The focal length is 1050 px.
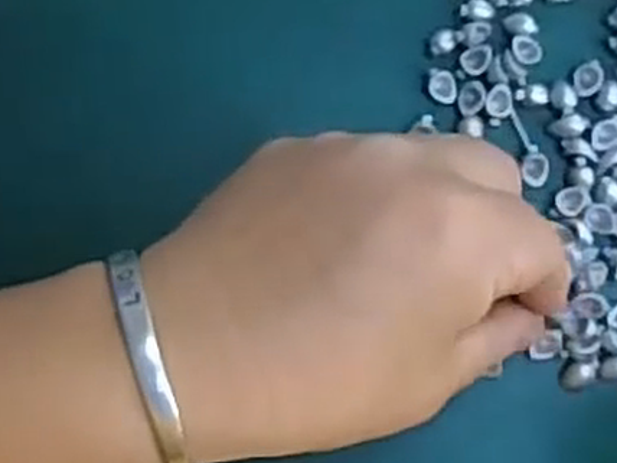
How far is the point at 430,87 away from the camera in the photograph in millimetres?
312

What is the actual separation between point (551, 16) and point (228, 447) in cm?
16.3

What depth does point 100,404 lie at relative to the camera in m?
0.229

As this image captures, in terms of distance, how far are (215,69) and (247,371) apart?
4.71 inches

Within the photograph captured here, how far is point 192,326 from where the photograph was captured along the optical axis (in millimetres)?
230

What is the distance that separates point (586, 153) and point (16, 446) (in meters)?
0.181

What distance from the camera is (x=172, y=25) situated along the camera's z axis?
1.037 ft

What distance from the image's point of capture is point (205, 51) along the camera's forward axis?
0.317 m

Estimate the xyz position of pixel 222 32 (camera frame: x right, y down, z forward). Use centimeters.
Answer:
(-2.7, -6.1, 31.8)

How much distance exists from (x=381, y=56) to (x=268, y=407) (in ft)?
0.413

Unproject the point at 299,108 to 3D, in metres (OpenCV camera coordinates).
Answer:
(-0.004, -0.037, 0.318)

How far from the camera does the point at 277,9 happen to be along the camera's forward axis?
31.7 cm

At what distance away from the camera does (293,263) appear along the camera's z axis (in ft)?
0.759

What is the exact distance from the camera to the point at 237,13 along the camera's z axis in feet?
1.042

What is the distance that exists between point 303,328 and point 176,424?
0.035 metres

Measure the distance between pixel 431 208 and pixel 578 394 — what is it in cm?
10.9

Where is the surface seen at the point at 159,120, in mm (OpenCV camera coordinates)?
(-46, -34, 316)

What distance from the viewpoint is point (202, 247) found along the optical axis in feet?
0.797
